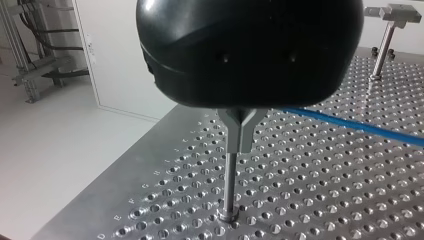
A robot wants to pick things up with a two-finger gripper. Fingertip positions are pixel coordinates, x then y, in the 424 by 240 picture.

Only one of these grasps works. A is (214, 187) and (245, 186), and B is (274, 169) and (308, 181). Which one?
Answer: A

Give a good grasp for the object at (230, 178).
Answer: [[219, 206], [238, 170]]

